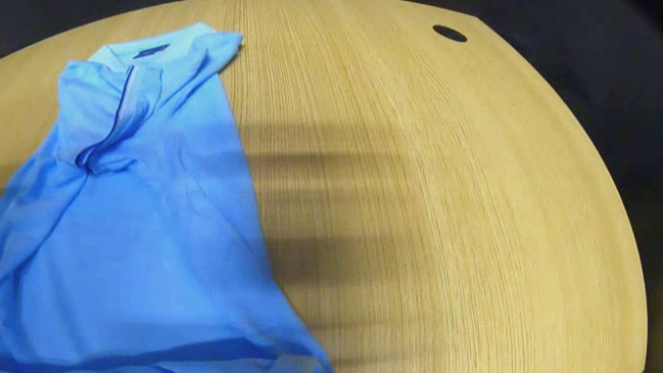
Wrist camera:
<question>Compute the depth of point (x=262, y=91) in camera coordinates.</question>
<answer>about 292 mm</answer>
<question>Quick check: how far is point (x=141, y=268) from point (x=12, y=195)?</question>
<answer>about 161 mm</answer>
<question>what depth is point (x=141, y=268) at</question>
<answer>about 175 mm</answer>
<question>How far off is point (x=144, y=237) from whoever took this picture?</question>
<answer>about 188 mm</answer>
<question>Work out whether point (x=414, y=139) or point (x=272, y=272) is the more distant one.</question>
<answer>point (x=414, y=139)</answer>
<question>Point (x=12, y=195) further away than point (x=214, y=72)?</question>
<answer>no</answer>
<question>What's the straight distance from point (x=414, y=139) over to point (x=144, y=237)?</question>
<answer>about 227 mm</answer>
